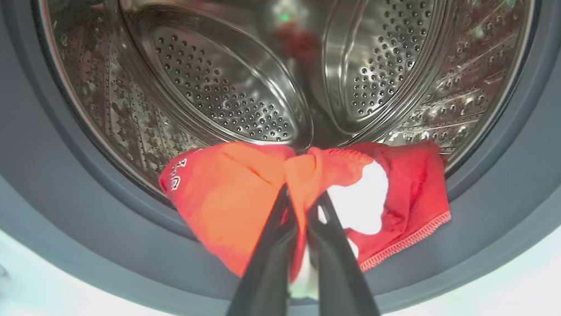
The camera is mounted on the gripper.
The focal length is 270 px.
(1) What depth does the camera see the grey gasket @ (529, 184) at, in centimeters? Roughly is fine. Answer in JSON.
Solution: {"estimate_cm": 14}
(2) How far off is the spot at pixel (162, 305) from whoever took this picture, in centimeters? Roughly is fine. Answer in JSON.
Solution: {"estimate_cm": 18}
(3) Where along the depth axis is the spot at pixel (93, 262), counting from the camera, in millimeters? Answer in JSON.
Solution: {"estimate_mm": 158}
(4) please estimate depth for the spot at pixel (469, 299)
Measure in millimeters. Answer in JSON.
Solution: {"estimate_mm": 181}
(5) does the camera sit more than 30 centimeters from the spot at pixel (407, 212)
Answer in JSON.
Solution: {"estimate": false}
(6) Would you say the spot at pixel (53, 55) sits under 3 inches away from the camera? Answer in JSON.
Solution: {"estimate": false}
